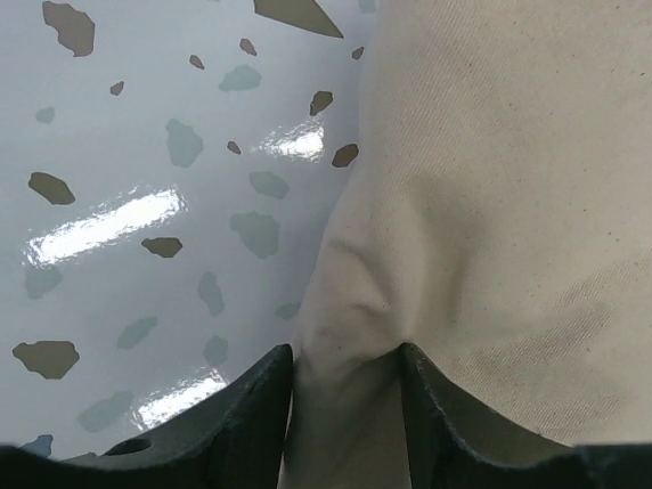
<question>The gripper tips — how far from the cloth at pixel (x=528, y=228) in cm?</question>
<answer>7.1</answer>
